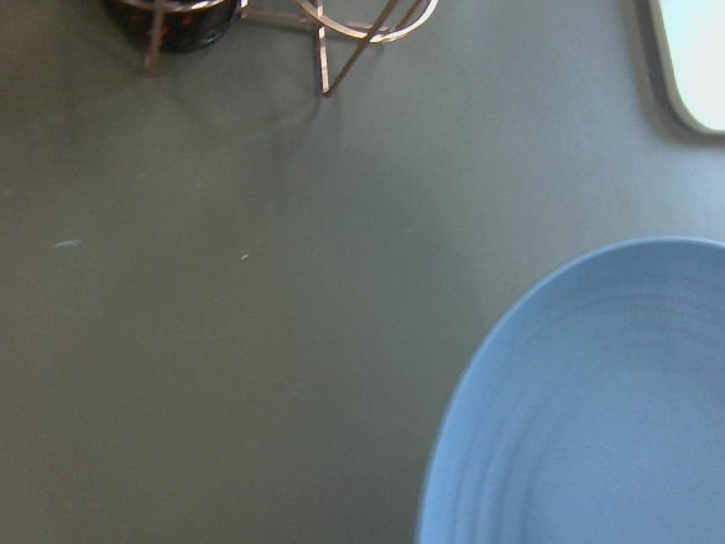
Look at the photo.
Prompt: Is pixel (x=329, y=531) or is pixel (x=446, y=339) the farther one from the camera?
Response: Pixel (x=446, y=339) is the farther one.

Prompt: Compare pixel (x=297, y=398) with pixel (x=690, y=539): which one is closer to the camera?
Response: Pixel (x=690, y=539), I think.

Prompt: How far into the scene is pixel (x=712, y=444), counting from the camera?
Response: Approximately 8.7 inches.

Prompt: Compared with pixel (x=45, y=327), is pixel (x=313, y=198) closer to the camera? Return a boolean.
Response: false

Prompt: how far away is pixel (x=712, y=444) from pixel (x=45, y=327)
Response: It comes to 10.5 inches.

